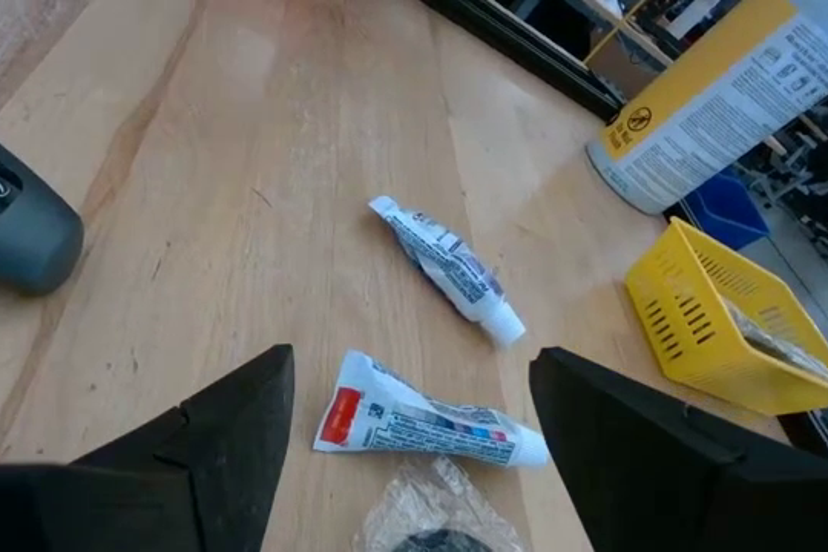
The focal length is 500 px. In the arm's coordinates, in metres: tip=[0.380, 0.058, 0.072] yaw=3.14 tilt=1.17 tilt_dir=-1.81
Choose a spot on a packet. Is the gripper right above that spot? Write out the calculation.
Packet: pixel (425, 514)
Where the gripper would land: (282, 483)
Error right in the picture ≈ 0.055 m
Error up in the picture ≈ -0.001 m
Picture right, in the arm's axes = (cos(yaw), sin(yaw)) = (cos(3.14), sin(3.14)) = (-1.000, 0.002)
Picture up, in the arm's axes = (-sin(yaw), cos(yaw)) = (-0.002, -1.000)
Move = error right × picture right + error up × picture up = 0.055 × (-1.000, 0.002) + (-0.001) × (-0.002, -1.000) = (-0.055, 0.001) m
Goal = tip + move = (0.380, 0.058) + (-0.055, 0.001) = (0.325, 0.059) m
Distance to move = √((-0.055)² + 0.001²) = 0.055 m
Lined up (within 0.02 m)? 0.055 ≥ 0.02, so no
